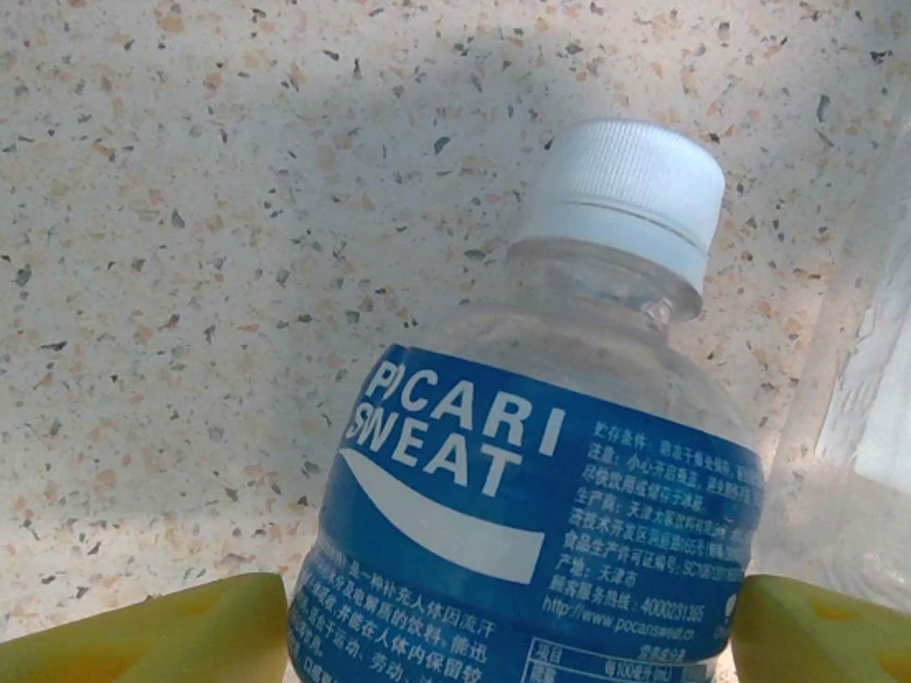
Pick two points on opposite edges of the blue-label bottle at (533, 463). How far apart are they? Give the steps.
True size ≈ 6.0 cm
Edge pixels: (348, 418), (757, 518)
Size in pixels = √((757 - 348)² + (518 - 418)²) = 421 px
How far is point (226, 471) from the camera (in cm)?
13.2
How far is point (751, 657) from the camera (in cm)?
8.6
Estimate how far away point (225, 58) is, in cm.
13.9
